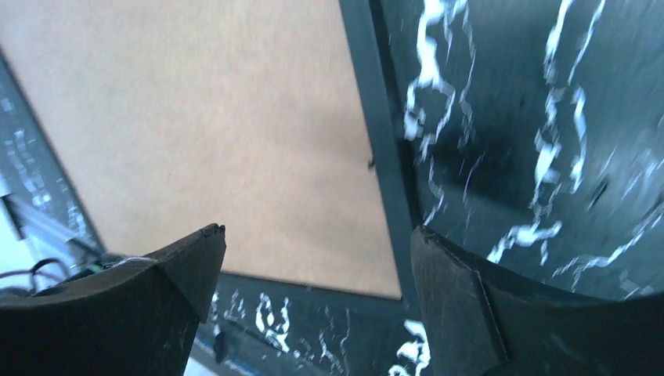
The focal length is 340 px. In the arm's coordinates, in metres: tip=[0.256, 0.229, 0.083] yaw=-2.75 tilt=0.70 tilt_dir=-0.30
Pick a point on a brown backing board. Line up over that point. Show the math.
Brown backing board: pixel (192, 94)
Going straight down, the gripper lands at: (378, 180)
Error right in the picture ≈ -0.147 m
Error up in the picture ≈ 0.037 m
Picture right, in the arm's axes = (cos(yaw), sin(yaw)) = (cos(-2.75), sin(-2.75)) = (-0.924, -0.382)
Picture up, in the arm's axes = (-sin(yaw), cos(yaw)) = (0.382, -0.924)
Move = error right · picture right + error up · picture up = -0.147 · (-0.924, -0.382) + 0.037 · (0.382, -0.924) = (0.150, 0.022) m
New position = tip + move = (0.256, 0.229) + (0.150, 0.022) = (0.406, 0.251) m
Distance to move = √(0.150² + 0.022²) = 0.152 m
Already lined up (within 0.02 m)? 0.152 ≥ 0.02, so no
